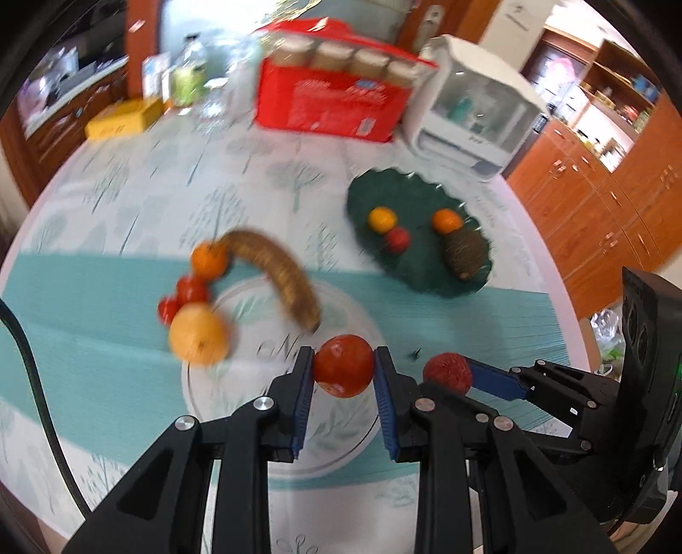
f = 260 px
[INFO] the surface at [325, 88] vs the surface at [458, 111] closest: The surface at [325, 88]
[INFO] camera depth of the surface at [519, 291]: 38.4 centimetres
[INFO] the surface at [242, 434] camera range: 6.2 centimetres
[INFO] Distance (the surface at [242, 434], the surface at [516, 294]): 46.0 centimetres
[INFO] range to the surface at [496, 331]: 32.5 centimetres
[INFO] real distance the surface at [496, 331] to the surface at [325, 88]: 48.1 centimetres
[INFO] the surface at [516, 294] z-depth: 37.9 centimetres
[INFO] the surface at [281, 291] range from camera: 24.8 centimetres
